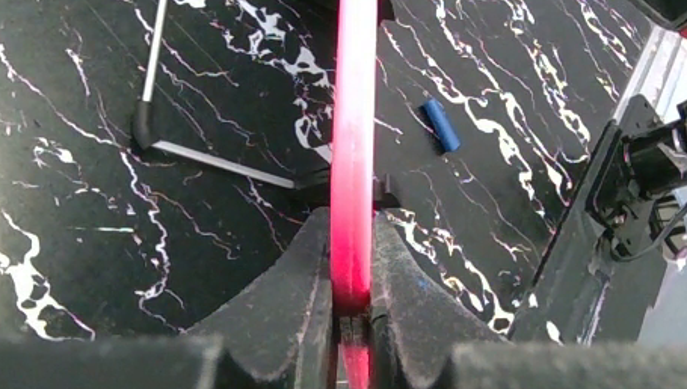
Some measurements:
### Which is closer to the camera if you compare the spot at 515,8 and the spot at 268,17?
the spot at 268,17

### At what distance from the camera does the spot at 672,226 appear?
0.607 metres

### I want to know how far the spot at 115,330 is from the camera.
0.322 metres

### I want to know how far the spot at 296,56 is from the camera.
0.437 metres

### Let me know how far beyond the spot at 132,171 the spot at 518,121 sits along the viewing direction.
0.214 metres

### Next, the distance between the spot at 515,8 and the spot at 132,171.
0.420 metres

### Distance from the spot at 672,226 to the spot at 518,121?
0.189 metres

